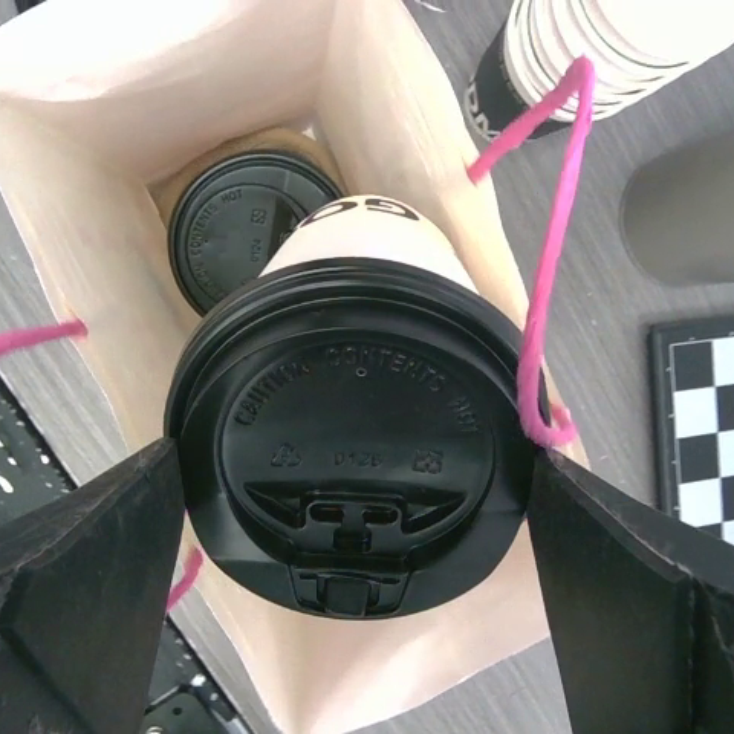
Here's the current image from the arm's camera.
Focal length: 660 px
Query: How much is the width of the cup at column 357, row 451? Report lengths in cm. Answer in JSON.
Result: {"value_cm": 8.3}
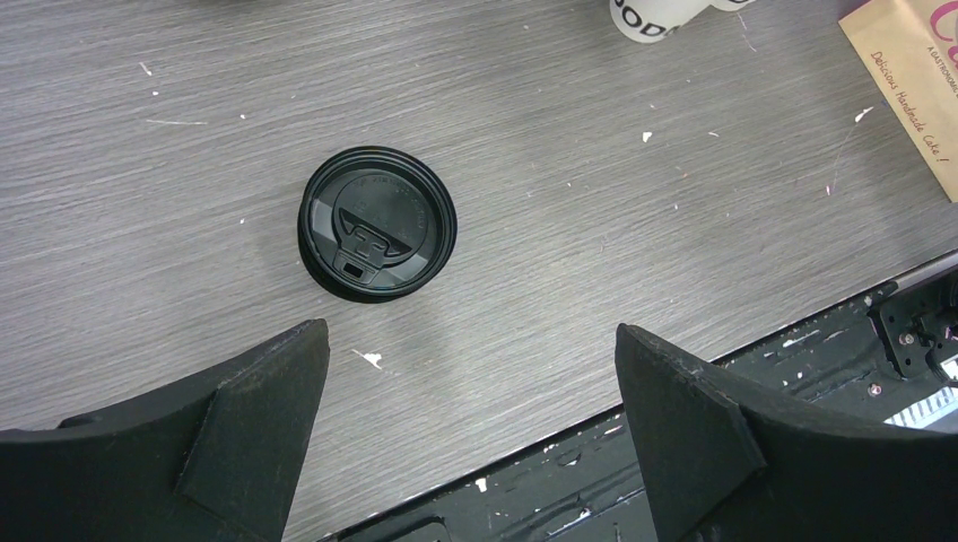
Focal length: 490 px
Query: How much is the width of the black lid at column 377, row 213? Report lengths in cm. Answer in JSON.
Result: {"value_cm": 9.3}
